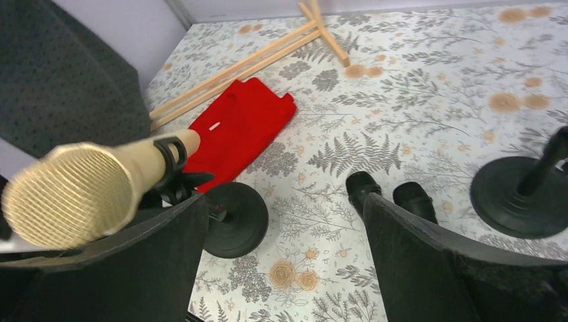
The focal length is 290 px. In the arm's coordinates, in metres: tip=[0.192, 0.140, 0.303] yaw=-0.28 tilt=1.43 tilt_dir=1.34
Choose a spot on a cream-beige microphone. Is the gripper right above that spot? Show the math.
Cream-beige microphone: at (72, 197)
Going straight down, the gripper lands at: (366, 285)
Gap right in the picture: about -0.080 m
Gap up in the picture: about -0.008 m (as if seen from straight overhead; perspective puts the point's pixel above the landing spot)
Picture right, in the arm's axes = (cos(yaw), sin(yaw)) = (cos(-0.28), sin(-0.28)) = (0.961, -0.276)
Picture up, in the arm's axes = (-sin(yaw), cos(yaw)) = (0.276, 0.961)
Move = gap right * picture right + gap up * picture up = -0.080 * (0.961, -0.276) + (-0.008) * (0.276, 0.961) = (-0.079, 0.014) m
New position = tip + move = (0.192, 0.140) + (-0.079, 0.014) = (0.113, 0.154) m
Length of the move = sqrt((-0.079)^2 + 0.014^2) = 0.080 m
Lined up (within 0.02 m)? 0.080 >= 0.02, so no
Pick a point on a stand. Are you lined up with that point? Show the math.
Stand: at (519, 184)
Going straight down, the gripper lands at: (366, 285)
Gap right in the picture: about 0.206 m
Gap up in the picture: about 0.101 m
Picture right, in the arm's axes = (cos(yaw), sin(yaw)) = (cos(-0.28), sin(-0.28)) = (0.961, -0.276)
Picture up, in the arm's axes = (-sin(yaw), cos(yaw)) = (0.276, 0.961)
Move = gap right * picture right + gap up * picture up = 0.206 * (0.961, -0.276) + 0.101 * (0.276, 0.961) = (0.226, 0.040) m
New position = tip + move = (0.192, 0.140) + (0.226, 0.040) = (0.418, 0.180) m
Length of the move = sqrt(0.226^2 + 0.040^2) = 0.230 m
Lined up (within 0.02 m)? 0.230 >= 0.02, so no
